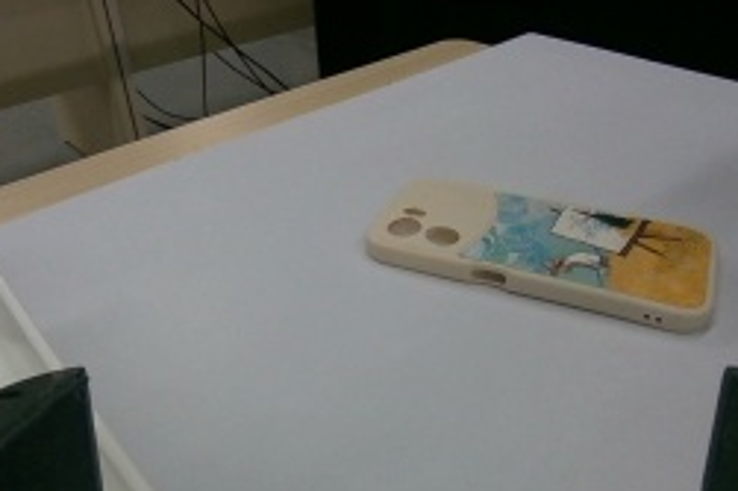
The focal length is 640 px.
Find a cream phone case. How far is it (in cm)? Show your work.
Location: (604, 263)
Edge pixels: (378, 218), (712, 285)
Size in the image = sqrt((712 - 378)^2 + (285 - 218)^2) = 341 px
True size ≈ 16.6 cm
Depth = focal length * true size / size in the image = 640 * 16.6 / 341 = 31.2 cm
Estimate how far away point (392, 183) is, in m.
0.40
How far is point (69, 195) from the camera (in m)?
0.44
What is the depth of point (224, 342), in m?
0.29
